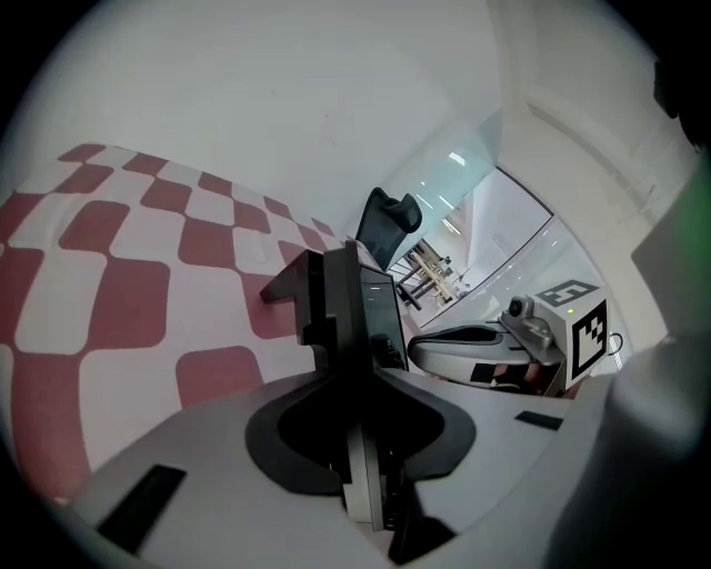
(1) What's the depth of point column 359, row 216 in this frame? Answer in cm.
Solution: 130.9 cm
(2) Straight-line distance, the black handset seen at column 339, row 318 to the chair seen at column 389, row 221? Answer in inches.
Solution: 40.3 in
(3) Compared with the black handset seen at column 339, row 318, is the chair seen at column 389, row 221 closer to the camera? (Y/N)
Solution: N
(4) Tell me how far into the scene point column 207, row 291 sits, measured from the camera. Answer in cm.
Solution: 12.8 cm
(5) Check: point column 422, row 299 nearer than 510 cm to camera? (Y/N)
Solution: Y
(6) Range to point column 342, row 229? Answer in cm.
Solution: 133.8 cm
